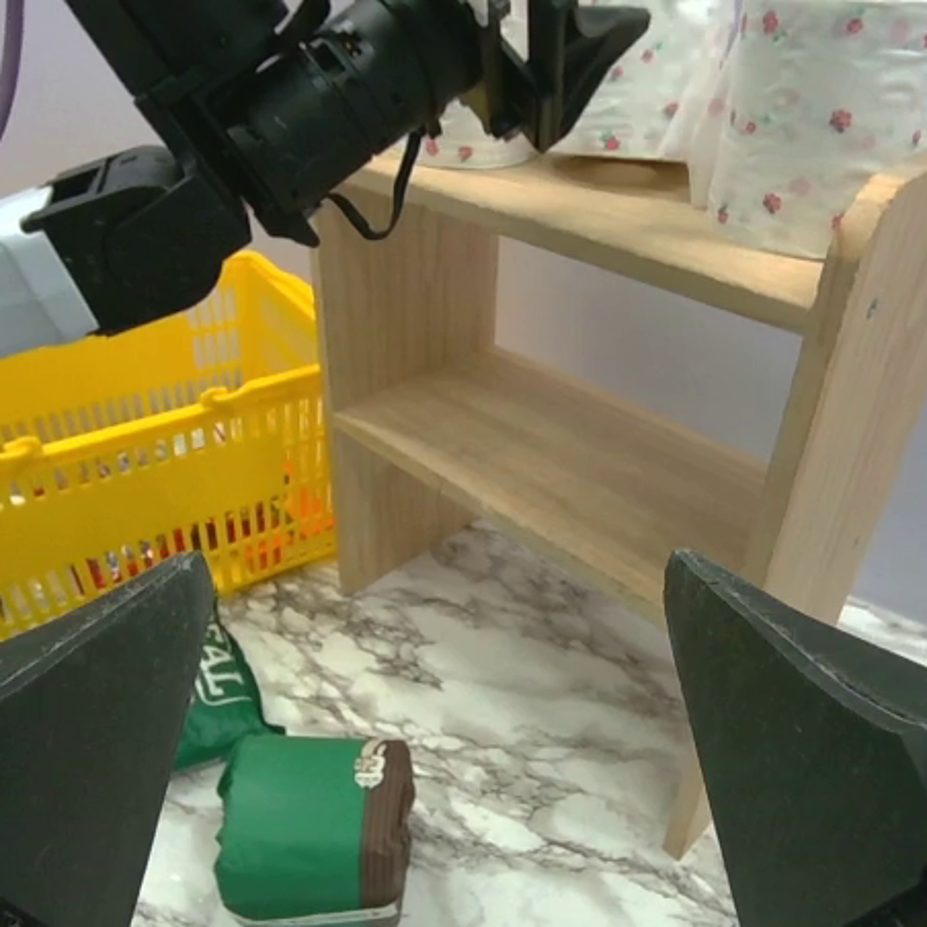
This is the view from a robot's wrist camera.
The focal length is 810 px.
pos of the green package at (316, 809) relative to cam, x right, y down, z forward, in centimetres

(-9.3, 21.7, 50.5)

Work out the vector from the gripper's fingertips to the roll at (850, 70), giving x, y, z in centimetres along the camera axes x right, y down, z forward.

(17.7, -19.4, 20.5)

